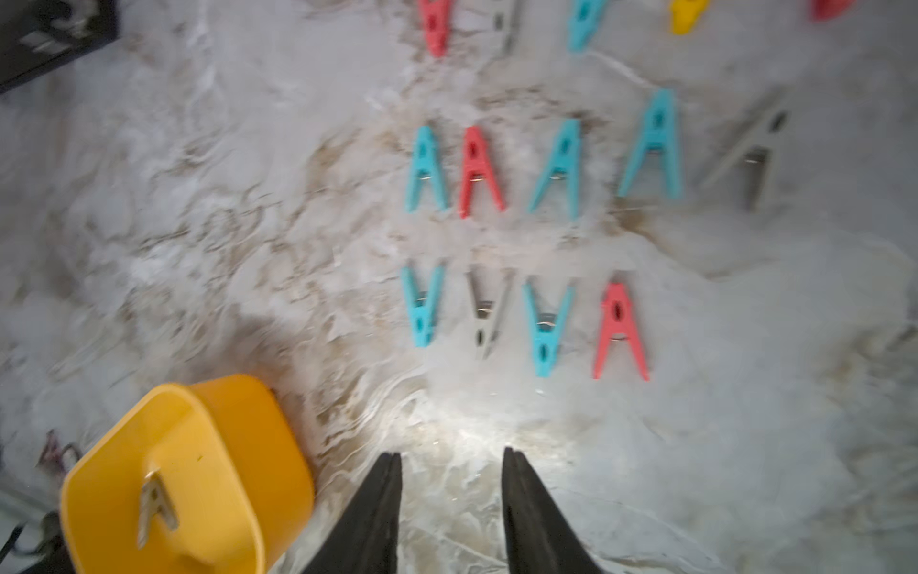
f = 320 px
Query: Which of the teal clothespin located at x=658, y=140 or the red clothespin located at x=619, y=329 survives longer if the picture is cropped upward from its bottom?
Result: The teal clothespin.
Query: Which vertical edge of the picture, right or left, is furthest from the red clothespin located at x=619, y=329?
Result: Left.
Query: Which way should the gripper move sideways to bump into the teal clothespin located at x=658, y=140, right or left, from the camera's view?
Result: Right.
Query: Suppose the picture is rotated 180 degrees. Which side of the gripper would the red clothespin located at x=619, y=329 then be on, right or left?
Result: Left.
